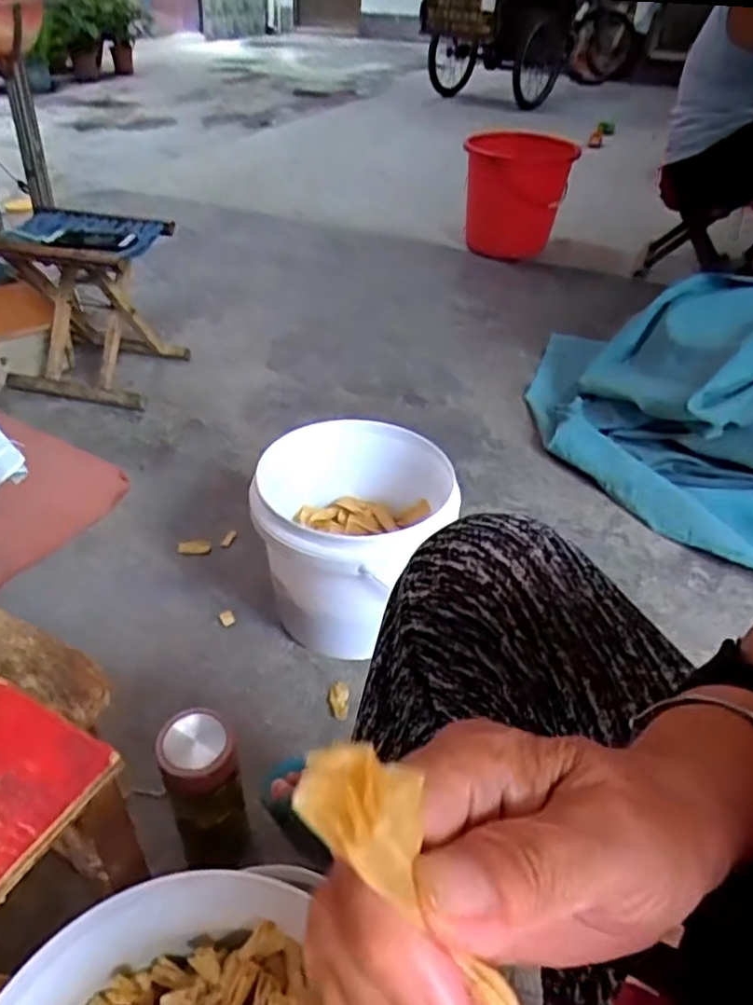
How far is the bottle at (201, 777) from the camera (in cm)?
64.0
